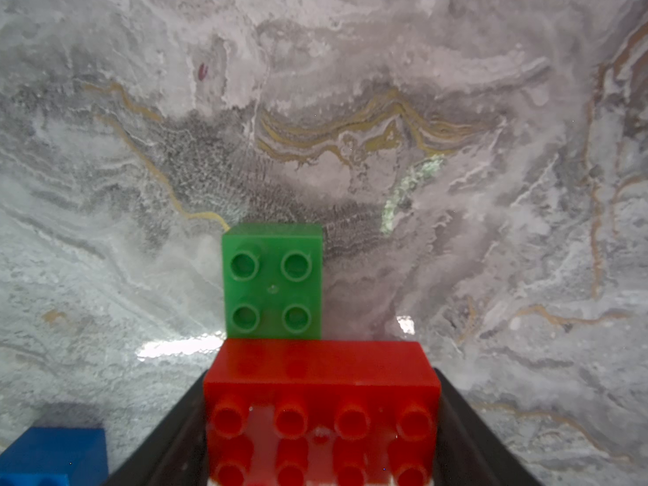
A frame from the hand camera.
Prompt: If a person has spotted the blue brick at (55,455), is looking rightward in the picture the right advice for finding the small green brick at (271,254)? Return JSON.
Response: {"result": "yes"}

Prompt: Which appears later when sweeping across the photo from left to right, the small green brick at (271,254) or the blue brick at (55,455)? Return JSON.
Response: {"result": "the small green brick"}

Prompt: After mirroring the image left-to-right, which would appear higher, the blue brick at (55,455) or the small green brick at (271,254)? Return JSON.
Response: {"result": "the small green brick"}

